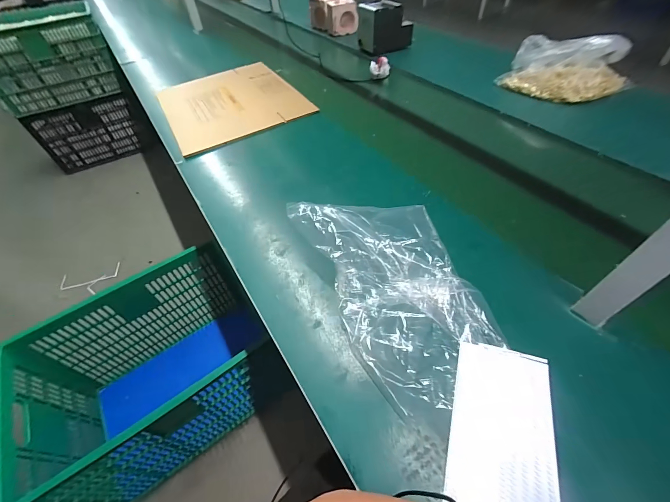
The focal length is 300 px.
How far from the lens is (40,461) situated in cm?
75.0

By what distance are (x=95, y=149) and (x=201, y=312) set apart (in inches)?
63.31

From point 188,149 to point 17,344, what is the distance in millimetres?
718

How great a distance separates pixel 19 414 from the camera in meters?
0.771

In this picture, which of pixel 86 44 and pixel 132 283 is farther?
pixel 86 44

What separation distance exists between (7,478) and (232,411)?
1.623 ft

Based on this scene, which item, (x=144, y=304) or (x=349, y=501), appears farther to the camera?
(x=144, y=304)

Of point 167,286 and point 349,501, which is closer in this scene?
point 349,501

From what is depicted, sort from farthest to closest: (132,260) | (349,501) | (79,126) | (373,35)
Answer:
(79,126), (132,260), (373,35), (349,501)

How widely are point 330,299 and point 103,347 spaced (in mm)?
983

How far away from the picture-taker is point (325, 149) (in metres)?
0.831

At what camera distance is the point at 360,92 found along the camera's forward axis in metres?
1.089

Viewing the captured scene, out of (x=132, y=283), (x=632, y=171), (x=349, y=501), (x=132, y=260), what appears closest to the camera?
(x=349, y=501)

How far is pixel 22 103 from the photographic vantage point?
1673 mm

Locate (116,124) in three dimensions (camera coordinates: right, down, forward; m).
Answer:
(-1.426, -0.827, 1.977)

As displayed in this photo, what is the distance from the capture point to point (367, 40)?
1154 millimetres

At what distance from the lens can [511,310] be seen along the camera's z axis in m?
0.548

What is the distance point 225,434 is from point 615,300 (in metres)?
1.109

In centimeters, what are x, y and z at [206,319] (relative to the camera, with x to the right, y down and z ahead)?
(-52.8, 28.3, 124.9)

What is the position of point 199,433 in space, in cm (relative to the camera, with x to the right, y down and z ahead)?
(-41.4, 55.6, 92.6)

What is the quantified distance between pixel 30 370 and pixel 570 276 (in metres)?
1.408

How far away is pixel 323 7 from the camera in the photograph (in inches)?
52.51

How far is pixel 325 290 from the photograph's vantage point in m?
0.523
